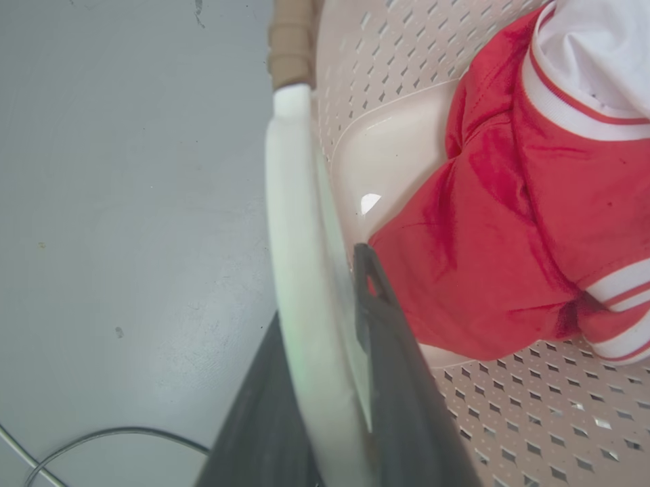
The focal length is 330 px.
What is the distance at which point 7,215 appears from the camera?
0.432 metres

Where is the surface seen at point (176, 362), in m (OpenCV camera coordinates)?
(-0.188, 0.152, 0.437)

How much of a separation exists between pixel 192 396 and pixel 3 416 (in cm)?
25.1

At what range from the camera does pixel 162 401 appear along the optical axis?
1.439ft

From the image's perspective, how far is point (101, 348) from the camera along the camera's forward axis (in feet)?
1.428

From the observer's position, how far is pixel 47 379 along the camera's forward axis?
438 mm

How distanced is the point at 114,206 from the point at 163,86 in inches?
6.36

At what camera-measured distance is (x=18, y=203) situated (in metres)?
0.431

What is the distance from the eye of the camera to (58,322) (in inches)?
17.14

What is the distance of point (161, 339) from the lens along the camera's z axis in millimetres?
435

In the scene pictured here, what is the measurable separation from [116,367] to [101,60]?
1.274 feet

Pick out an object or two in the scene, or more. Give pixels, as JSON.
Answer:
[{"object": "red-and-white shirt", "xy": [559, 203]}]

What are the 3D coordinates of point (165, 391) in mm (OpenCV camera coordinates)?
(-203, 189, 438)

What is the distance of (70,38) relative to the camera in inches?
16.29

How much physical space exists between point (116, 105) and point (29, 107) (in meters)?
0.112
